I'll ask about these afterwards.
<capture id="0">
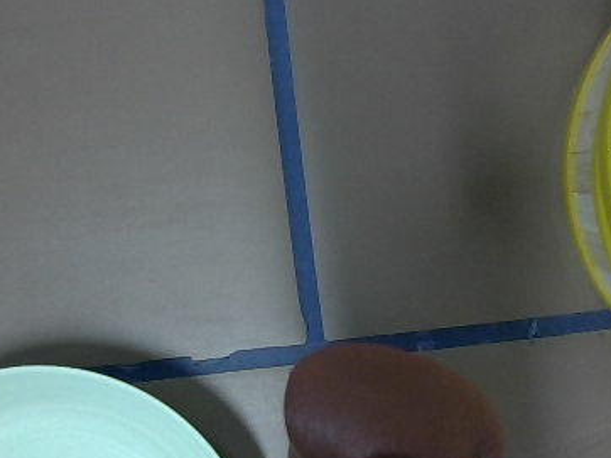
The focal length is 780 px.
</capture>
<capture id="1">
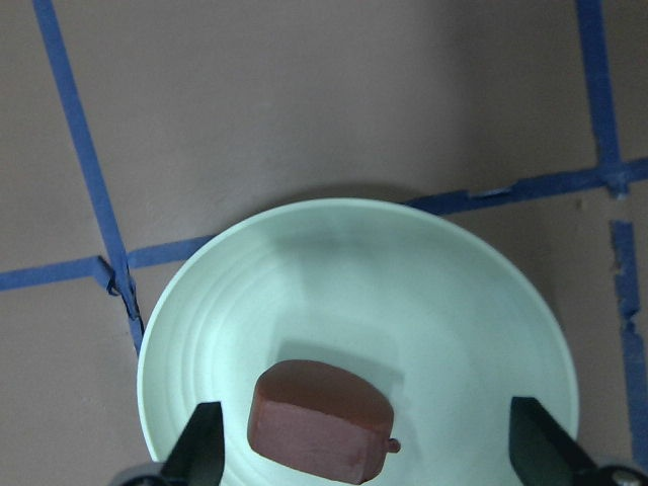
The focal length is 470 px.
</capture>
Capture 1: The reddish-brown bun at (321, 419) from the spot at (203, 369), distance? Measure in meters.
0.076 m
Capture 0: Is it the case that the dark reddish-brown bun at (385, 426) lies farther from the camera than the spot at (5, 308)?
no
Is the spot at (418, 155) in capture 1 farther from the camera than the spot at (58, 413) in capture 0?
no
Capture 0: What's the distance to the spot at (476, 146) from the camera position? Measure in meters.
0.373 m
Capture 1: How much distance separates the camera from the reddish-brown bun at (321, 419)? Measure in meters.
0.189 m
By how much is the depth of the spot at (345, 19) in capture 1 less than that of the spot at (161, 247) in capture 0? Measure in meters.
0.182 m
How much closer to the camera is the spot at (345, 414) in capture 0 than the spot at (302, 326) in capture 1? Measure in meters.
0.058 m
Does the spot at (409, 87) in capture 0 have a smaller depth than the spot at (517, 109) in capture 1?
no
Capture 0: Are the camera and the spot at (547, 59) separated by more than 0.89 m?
no
